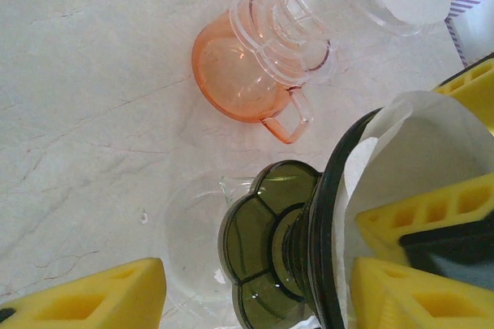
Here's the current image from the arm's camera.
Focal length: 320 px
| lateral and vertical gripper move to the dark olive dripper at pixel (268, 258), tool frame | 0.006 m right, then 0.039 m down |
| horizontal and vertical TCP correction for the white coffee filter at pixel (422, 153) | 0.063 m right, then 0.020 m up |
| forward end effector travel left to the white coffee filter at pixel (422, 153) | 0.040 m |
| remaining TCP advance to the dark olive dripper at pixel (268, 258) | 0.047 m |
